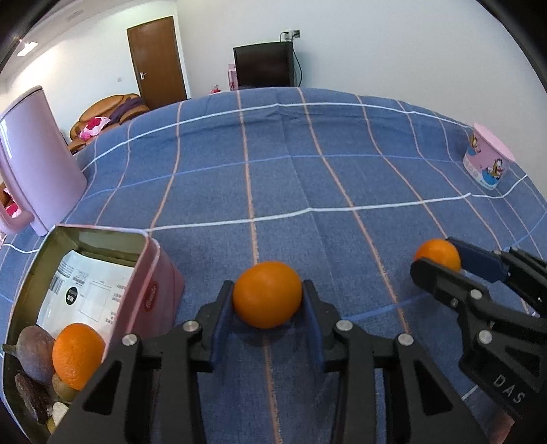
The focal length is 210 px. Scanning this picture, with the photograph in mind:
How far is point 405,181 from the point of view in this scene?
0.652 ft

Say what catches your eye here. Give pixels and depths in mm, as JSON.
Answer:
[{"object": "orange", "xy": [267, 294], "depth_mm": 98}, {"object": "pink tin", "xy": [156, 273], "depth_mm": 102}]

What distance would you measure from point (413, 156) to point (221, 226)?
0.940 feet

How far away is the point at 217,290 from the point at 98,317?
0.106 meters

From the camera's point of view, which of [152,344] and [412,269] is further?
[412,269]

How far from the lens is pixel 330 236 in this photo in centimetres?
15.4

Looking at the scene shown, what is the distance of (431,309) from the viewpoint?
0.351ft

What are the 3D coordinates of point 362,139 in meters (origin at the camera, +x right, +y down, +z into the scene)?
(0.131, -0.131, 0.247)

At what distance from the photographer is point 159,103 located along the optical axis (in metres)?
3.018

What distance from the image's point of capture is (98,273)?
0.457ft

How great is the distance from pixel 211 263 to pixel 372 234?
12.7 centimetres

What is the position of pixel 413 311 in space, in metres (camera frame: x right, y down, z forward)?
(0.099, 0.053, 0.109)

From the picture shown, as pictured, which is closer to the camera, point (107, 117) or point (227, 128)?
point (227, 128)

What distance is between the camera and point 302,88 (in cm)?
25.4

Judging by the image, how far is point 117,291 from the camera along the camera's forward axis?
12.9 centimetres

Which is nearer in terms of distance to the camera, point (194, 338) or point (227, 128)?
point (194, 338)

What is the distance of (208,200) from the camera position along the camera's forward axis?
0.189 meters

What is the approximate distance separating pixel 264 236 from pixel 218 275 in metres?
0.045
